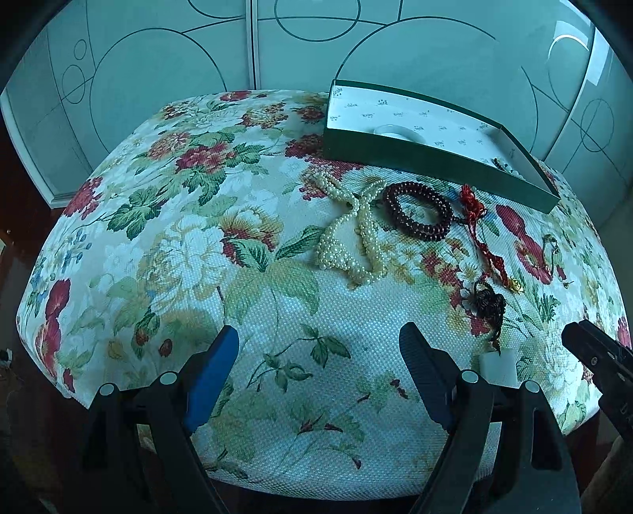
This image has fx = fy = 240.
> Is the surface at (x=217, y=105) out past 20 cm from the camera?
Yes.
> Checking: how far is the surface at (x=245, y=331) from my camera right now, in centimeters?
13.4 cm.
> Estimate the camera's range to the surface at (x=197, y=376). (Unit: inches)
2.9 in.
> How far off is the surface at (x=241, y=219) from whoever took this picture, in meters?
0.180 m.
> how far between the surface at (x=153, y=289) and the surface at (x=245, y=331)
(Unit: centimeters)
7.8 cm.
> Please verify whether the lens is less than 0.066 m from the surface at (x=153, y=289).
No.
